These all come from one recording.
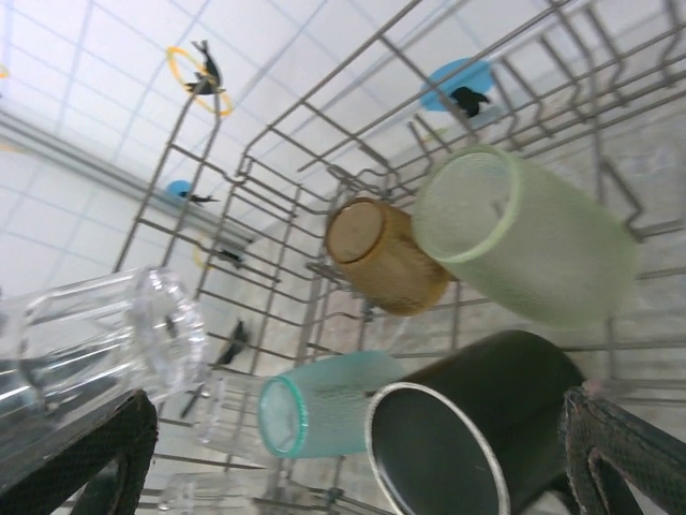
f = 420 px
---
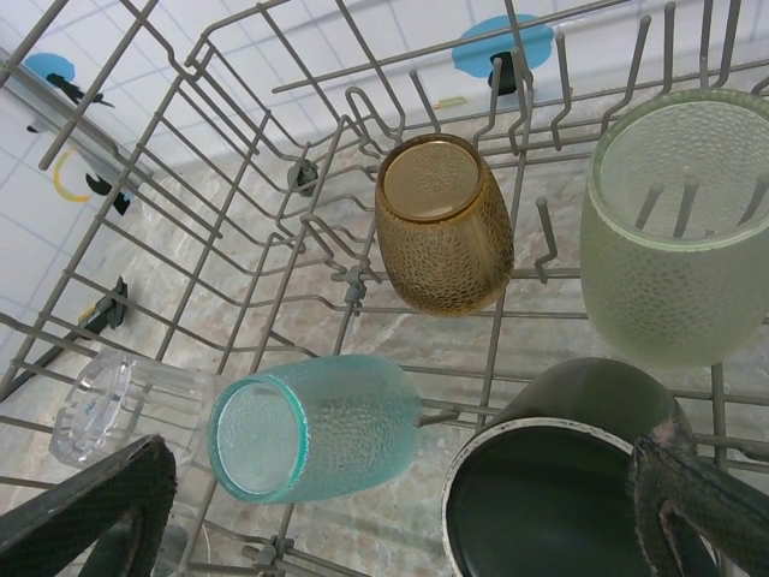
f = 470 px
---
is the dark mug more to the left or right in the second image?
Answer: Right.
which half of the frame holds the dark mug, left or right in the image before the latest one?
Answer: Right.
